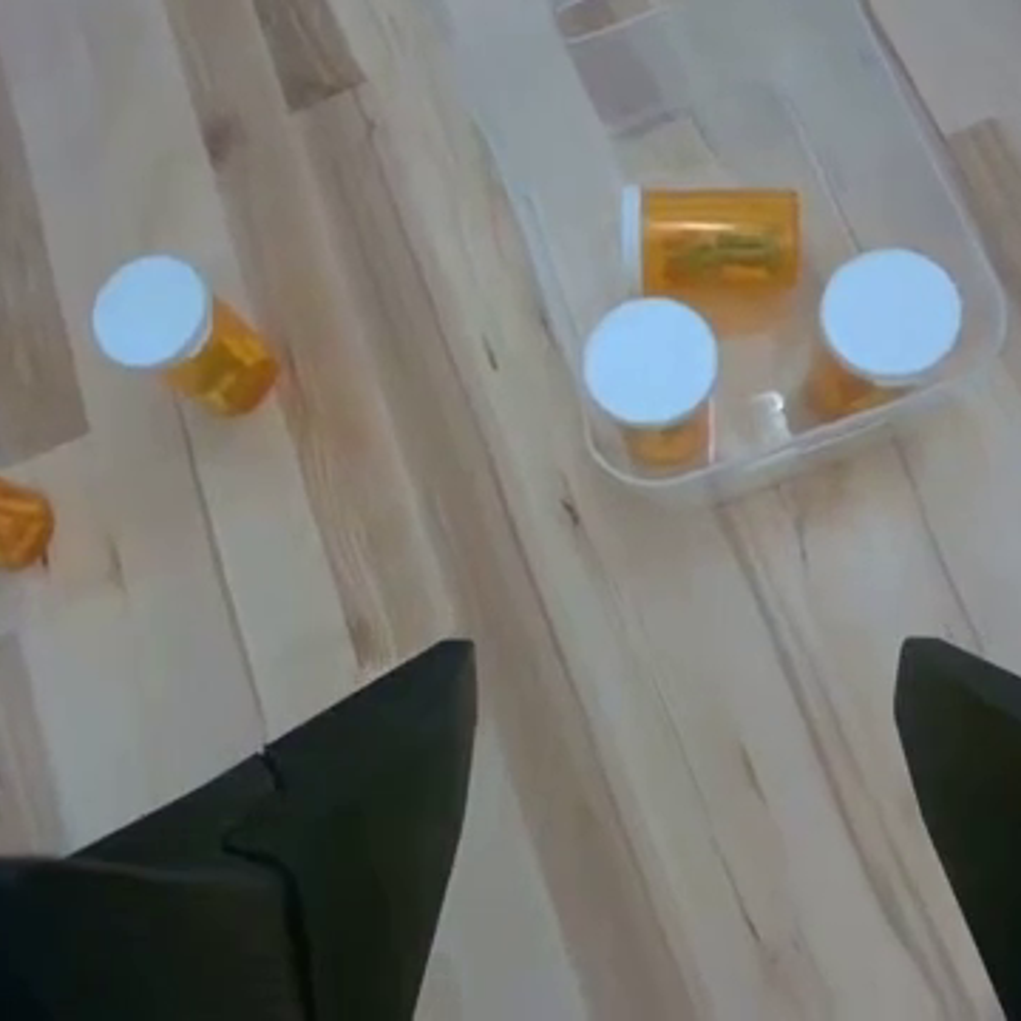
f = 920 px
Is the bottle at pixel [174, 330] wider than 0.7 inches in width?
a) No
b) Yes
b)
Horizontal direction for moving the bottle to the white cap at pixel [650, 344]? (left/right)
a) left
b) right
b)
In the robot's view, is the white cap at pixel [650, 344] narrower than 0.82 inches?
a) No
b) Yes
a)
